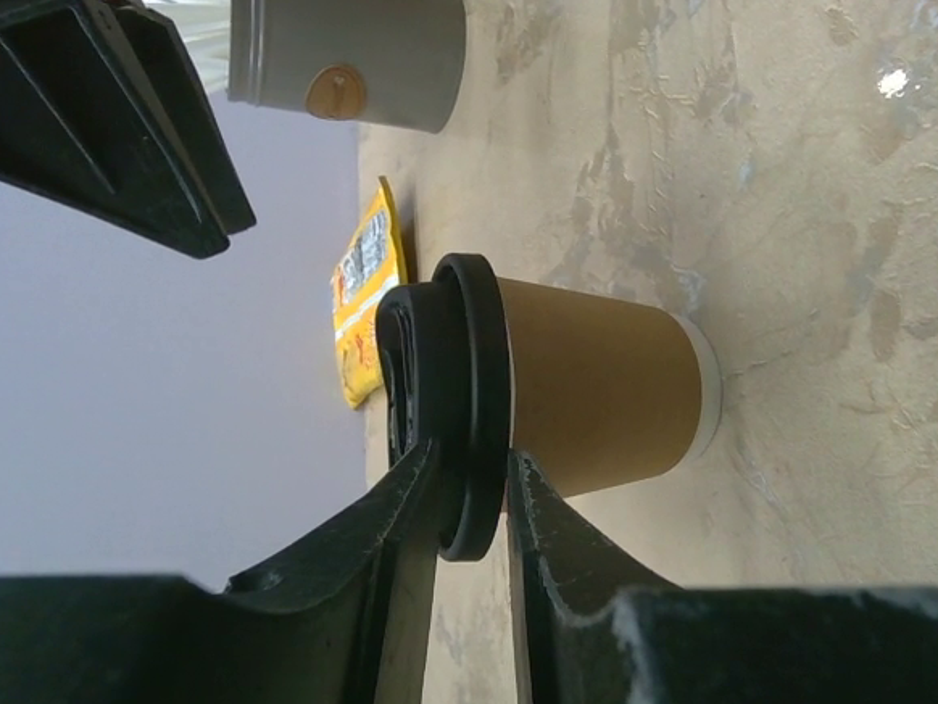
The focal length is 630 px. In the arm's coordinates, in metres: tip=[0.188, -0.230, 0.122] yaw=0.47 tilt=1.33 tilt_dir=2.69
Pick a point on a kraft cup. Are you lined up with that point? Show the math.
Kraft cup: at (614, 376)
Going straight down, the gripper lands at: (810, 443)
Error right in the picture ≈ -0.023 m
Error up in the picture ≈ 0.019 m
Picture right, in the arm's axes = (cos(yaw), sin(yaw)) = (cos(0.47), sin(0.47)) = (0.892, 0.453)
Picture up, in the arm's axes = (-sin(yaw), cos(yaw)) = (-0.453, 0.892)
Move = error right × picture right + error up × picture up = -0.023 × (0.892, 0.453) + 0.019 × (-0.453, 0.892) = (-0.029, 0.007) m
Goal = tip + move = (0.188, -0.230) + (-0.029, 0.007) = (0.159, -0.223) m
Distance to move = √((-0.029)² + 0.007²) = 0.030 m
Lined up (within 0.02 m)? 0.030 ≥ 0.02, so no
